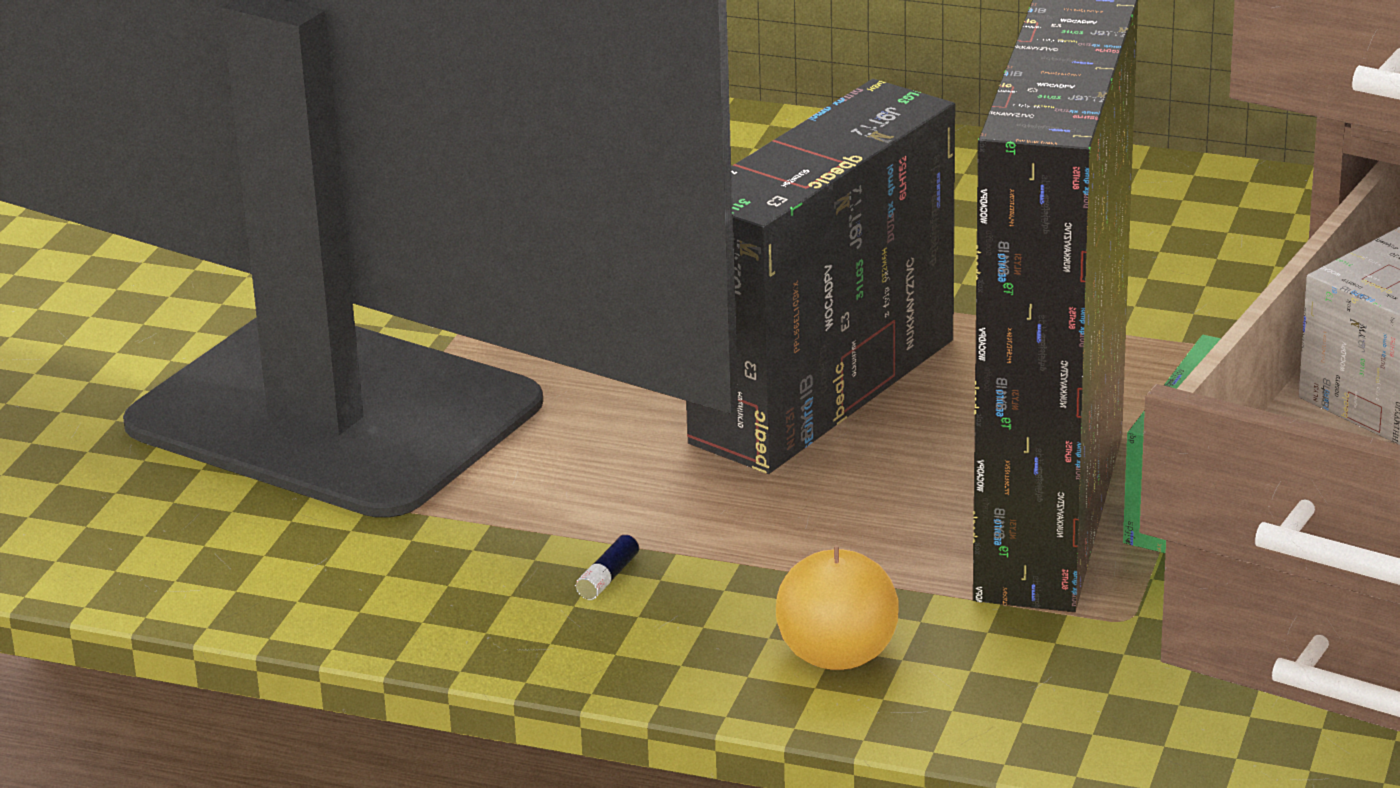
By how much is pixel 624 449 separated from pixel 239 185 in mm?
280

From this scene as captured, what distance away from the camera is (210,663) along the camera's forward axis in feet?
6.249

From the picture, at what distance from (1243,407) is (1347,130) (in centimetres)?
26.1

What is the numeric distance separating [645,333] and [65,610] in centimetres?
36.3

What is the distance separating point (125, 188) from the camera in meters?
2.115

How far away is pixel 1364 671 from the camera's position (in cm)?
161.1

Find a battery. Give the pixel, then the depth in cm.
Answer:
(607, 567), 193.5 cm

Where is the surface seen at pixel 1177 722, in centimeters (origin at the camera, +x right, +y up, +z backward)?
(25.2, -17.4, -181.3)

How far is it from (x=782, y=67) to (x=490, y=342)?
597 millimetres

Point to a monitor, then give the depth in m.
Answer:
[394,206], 1.997 m

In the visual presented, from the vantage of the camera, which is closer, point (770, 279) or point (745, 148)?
point (770, 279)

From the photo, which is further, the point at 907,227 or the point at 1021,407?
the point at 907,227

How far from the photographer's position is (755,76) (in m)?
2.544

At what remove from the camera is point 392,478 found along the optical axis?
2.028m

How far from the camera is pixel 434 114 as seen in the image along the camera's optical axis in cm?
194.7

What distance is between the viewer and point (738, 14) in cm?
252.3

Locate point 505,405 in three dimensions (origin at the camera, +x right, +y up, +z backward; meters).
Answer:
(-0.119, -0.007, -2.097)

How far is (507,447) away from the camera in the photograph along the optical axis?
2.074 m

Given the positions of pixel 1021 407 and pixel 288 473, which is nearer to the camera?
pixel 1021 407
